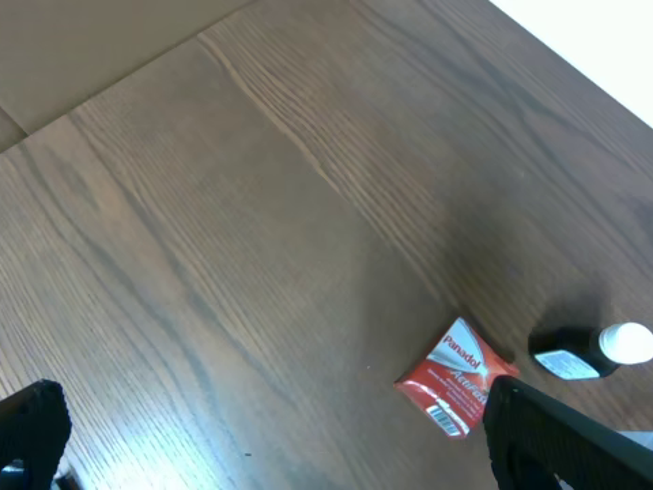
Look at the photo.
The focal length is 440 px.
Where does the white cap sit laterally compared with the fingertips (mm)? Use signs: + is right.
276
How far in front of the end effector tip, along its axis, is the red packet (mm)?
230
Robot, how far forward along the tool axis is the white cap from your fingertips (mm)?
198
